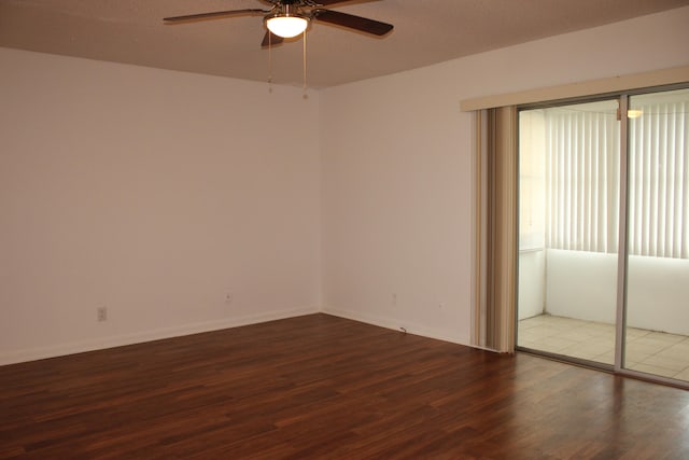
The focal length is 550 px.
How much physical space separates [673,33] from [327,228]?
3.97 metres

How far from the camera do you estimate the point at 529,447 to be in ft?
9.98

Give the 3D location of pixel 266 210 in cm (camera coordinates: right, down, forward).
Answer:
(-88, -22, 616)

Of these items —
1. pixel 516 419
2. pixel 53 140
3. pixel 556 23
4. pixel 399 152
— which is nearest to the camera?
pixel 516 419

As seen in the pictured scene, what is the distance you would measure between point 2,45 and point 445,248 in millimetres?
4195

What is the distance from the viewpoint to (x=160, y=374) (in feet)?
14.2

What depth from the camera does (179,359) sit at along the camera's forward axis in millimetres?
4719

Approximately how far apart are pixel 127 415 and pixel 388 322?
3.00 meters

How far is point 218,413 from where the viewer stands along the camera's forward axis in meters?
3.54

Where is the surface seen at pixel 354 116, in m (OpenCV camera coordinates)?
(0.12, -1.27, 6.16)

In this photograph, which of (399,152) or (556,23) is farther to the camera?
(399,152)

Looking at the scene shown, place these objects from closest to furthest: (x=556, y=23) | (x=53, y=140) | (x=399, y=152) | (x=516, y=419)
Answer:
(x=516, y=419)
(x=556, y=23)
(x=53, y=140)
(x=399, y=152)

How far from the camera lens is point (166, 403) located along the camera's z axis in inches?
146

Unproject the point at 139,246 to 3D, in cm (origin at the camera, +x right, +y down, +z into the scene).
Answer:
(-197, 15, 526)

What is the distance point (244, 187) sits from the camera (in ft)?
19.6

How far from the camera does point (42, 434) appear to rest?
127 inches

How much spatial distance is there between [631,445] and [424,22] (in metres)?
3.01

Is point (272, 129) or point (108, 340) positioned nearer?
point (108, 340)

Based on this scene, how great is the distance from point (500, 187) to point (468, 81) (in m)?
1.03

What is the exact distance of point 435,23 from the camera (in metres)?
3.95

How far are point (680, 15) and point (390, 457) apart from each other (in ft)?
11.4

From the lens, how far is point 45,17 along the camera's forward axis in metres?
3.76

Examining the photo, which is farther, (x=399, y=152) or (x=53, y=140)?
(x=399, y=152)
